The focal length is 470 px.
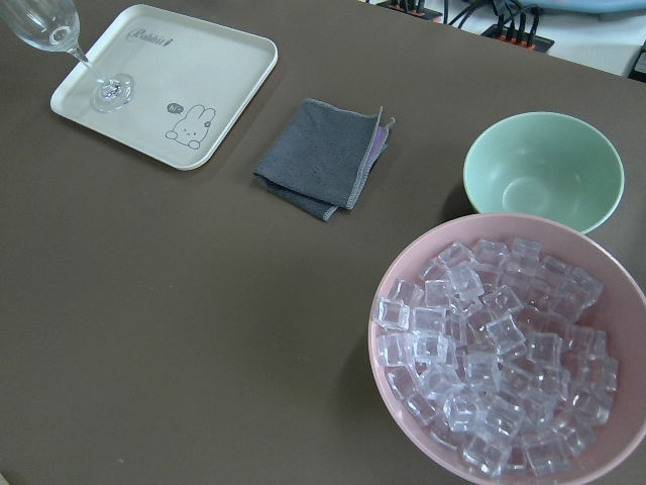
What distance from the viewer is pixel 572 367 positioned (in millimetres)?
358

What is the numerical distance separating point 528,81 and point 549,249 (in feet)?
0.802

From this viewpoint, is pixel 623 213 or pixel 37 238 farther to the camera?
pixel 37 238

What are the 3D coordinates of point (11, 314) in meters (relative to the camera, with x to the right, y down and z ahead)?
(-0.378, 0.089, 0.563)

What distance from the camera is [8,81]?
0.754m

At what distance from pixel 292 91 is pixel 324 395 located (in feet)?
1.243

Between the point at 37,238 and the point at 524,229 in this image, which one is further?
the point at 37,238

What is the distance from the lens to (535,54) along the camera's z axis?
54.1 cm

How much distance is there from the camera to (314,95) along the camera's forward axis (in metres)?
0.593

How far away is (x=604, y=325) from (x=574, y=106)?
26.0 centimetres

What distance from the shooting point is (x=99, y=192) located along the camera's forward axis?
2.000ft

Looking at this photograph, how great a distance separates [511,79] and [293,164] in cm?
26.8

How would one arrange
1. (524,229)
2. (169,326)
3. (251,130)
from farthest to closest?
(251,130)
(169,326)
(524,229)

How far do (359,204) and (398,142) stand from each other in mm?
88

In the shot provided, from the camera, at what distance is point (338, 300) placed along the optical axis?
1.561 ft

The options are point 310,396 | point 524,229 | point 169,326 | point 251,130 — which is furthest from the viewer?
point 251,130

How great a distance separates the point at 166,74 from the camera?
0.671m

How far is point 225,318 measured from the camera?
0.497 metres

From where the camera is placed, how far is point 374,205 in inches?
20.08

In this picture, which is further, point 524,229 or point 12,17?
point 12,17

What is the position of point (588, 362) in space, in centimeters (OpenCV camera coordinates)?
(20.1, 9.2, 35.4)

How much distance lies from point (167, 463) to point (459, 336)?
303mm

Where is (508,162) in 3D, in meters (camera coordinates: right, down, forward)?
(0.186, -0.080, 0.473)
